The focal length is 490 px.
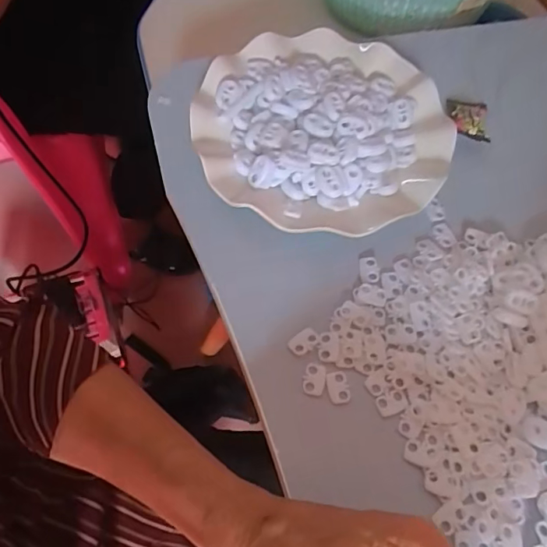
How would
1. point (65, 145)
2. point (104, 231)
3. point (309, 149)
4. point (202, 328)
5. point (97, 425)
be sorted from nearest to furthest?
point (97, 425) → point (309, 149) → point (65, 145) → point (104, 231) → point (202, 328)

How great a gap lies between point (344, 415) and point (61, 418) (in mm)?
154

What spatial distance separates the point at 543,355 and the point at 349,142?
0.582ft

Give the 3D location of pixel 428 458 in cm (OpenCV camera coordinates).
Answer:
(8.3, 10.0, 26.6)

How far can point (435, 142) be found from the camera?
0.345 metres

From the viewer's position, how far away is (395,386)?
282 millimetres

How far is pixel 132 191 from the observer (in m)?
0.873

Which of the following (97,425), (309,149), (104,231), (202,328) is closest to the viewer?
(97,425)

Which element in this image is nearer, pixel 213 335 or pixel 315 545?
pixel 315 545

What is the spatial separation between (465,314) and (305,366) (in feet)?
0.338

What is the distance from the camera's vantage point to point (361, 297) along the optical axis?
1.010 ft

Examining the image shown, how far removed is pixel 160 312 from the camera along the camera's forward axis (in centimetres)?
109.3

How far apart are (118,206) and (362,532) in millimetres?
822

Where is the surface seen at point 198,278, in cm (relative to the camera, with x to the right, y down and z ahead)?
(-16.5, 1.1, 108.2)

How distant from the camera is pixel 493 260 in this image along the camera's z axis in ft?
1.053

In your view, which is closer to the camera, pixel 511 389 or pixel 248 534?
pixel 248 534

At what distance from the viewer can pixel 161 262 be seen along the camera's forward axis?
3.625 feet

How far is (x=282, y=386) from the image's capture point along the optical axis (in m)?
0.285

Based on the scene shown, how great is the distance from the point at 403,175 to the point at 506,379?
0.482 ft

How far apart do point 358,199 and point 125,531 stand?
12.34 inches

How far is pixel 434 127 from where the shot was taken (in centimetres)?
35.2

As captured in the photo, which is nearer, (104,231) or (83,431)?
(83,431)

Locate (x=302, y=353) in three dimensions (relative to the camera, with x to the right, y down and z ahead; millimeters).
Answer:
(17, 47, 290)
